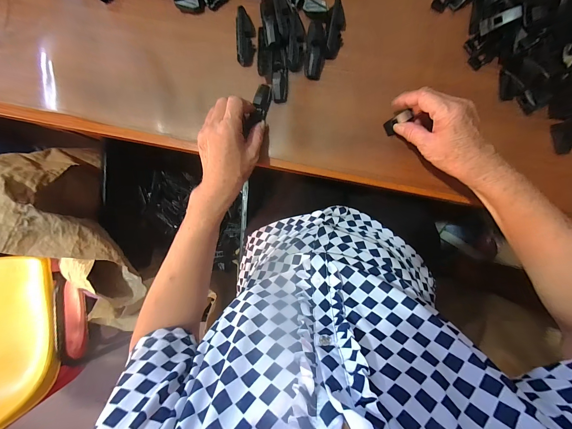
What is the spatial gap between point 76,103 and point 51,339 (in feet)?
1.850

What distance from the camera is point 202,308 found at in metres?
0.349

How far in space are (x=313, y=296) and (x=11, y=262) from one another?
0.879 m

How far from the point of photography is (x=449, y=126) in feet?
0.892

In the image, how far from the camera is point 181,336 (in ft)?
0.994

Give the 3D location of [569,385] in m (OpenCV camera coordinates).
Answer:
(0.250, 0.151, 0.218)

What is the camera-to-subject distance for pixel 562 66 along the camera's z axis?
0.986 ft

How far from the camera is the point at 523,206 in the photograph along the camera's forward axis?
257 mm

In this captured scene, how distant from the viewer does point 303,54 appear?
1.150ft

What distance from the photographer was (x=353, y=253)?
35.2 cm

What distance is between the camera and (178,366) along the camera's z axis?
0.844 feet

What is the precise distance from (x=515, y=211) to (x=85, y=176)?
35.64 inches

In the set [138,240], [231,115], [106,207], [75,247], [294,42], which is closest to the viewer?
[231,115]

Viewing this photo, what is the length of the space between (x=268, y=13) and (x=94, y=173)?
2.194 feet

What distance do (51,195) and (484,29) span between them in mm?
857

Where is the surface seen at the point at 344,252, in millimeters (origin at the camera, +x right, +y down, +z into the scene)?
(84, 55, 353)

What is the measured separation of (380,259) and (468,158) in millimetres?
165

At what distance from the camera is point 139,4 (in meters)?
0.367

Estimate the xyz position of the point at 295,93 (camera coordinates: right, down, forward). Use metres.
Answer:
(0.014, -0.175, 0.359)

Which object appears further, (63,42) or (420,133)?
(63,42)

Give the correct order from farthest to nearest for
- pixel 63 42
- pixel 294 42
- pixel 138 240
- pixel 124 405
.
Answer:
1. pixel 138 240
2. pixel 63 42
3. pixel 294 42
4. pixel 124 405

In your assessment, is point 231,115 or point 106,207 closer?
point 231,115

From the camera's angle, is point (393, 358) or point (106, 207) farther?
point (106, 207)
